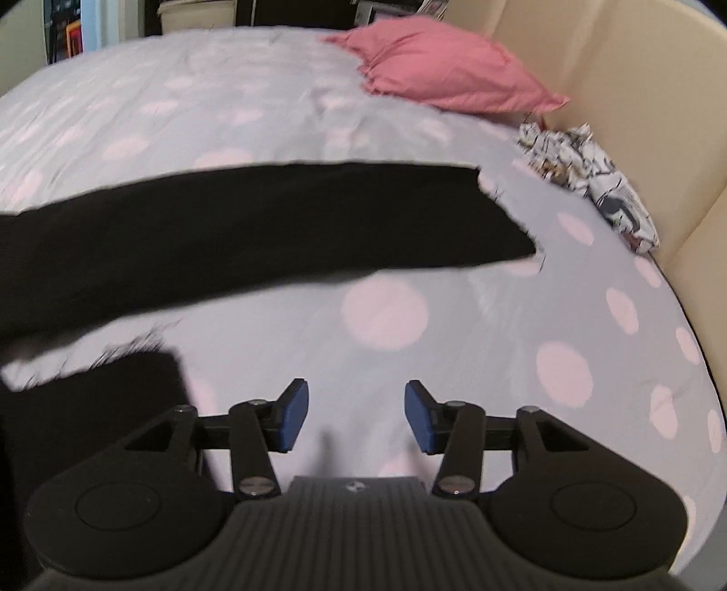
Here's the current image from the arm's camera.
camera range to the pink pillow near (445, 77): 55 cm
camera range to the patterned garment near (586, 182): 49 cm
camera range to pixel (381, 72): 59 cm
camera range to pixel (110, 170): 32 cm
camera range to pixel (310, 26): 161 cm
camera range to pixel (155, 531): 4 cm
